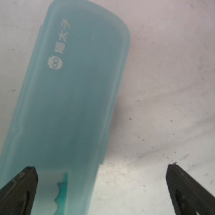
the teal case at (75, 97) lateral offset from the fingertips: 0.7 inches to the left
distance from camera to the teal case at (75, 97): 4.8 inches
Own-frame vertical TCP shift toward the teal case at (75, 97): up
